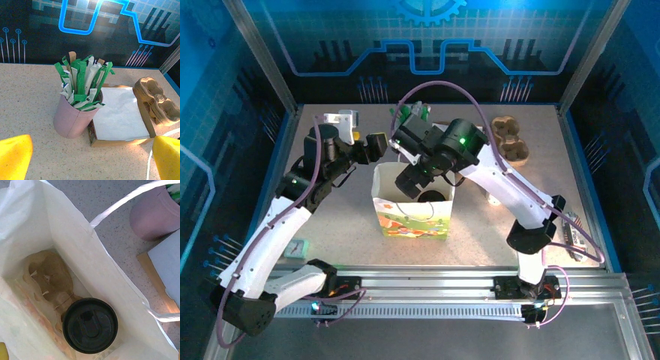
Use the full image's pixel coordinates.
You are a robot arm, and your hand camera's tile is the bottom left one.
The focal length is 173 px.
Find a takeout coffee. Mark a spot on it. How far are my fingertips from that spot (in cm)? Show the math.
Where the fingertips would meet: pixel (93, 350), depth ≈ 9.3 cm
Takeout coffee: pixel (90, 325), depth ≈ 26.1 cm
Ahead = object depth - fingertip depth = 26.1 - 9.3 = 16.8 cm
Right of the fingertips ≈ -0.2 cm
Down from the fingertips ≈ 2.3 cm
Distance = √(ahead² + right² + down²) = √(16.8² + (-0.2)² + 2.3²) = 17.0 cm
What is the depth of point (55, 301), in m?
0.353
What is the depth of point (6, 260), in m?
0.245
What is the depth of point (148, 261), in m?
0.371
